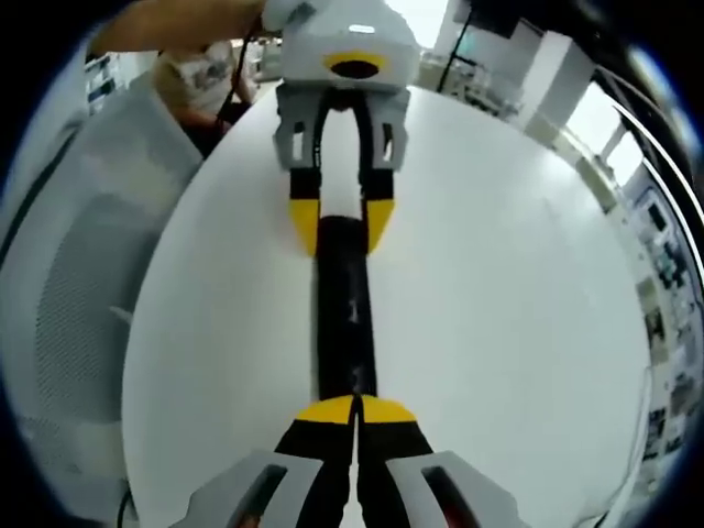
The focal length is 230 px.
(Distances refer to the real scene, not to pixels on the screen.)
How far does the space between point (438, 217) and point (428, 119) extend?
294 mm

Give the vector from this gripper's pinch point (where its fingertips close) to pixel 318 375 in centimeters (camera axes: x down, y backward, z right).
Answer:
(0.6, -1.7, -3.5)

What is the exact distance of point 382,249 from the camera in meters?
0.200

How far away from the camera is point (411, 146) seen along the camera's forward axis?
0.291m

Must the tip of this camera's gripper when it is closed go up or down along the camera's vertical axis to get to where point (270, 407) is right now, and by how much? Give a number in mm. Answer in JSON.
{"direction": "down", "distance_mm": 28}

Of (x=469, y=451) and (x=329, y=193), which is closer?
(x=469, y=451)

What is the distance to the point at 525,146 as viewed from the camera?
45.0 cm

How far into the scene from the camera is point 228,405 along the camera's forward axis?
5.06 inches

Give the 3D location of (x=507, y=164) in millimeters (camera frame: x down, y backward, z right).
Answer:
(-236, -343, 304)

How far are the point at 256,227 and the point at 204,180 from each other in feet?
0.374

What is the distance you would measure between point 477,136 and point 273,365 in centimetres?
54.0

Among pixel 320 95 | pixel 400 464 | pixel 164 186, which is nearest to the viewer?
pixel 400 464

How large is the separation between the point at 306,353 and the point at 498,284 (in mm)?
194

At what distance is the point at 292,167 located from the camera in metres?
0.138

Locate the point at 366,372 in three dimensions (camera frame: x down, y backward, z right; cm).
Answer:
(5.6, -13.9, 0.8)

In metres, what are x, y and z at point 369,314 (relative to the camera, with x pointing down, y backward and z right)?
(0.021, -0.160, 0.010)

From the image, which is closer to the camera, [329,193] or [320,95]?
[320,95]

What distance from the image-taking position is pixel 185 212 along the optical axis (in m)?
0.189

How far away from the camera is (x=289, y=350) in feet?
0.502

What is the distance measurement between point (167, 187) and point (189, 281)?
17.2cm

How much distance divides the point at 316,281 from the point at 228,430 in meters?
0.132

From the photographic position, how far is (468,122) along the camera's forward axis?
40.9cm

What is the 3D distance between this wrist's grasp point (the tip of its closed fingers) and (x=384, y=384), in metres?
0.031

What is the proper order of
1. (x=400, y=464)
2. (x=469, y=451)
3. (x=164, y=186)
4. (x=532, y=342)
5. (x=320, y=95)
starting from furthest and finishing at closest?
(x=164, y=186) → (x=532, y=342) → (x=469, y=451) → (x=320, y=95) → (x=400, y=464)

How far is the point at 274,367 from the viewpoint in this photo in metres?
0.146

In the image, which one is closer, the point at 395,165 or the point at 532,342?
the point at 395,165

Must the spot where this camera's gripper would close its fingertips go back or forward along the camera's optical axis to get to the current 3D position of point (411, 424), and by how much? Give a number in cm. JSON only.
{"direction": "back", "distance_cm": 5.4}
